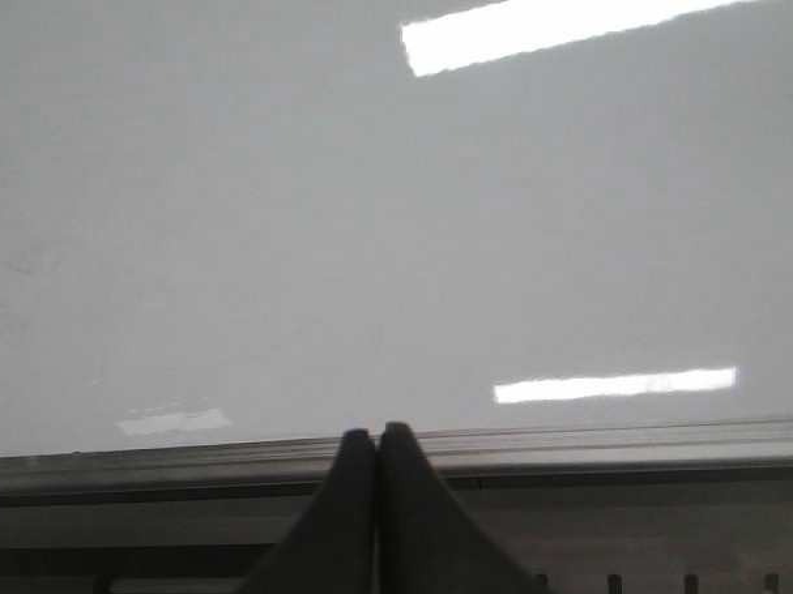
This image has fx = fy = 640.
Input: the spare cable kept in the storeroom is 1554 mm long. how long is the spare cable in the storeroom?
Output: 1554 mm
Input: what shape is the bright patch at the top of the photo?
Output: it's a long, slanted strip, roughly rectangular.
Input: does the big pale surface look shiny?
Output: yes, it has bright light reflections on it.
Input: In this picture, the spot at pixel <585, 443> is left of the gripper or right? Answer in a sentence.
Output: Relative to the gripper, the spot at pixel <585, 443> is on the right.
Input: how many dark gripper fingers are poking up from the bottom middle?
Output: two fingers
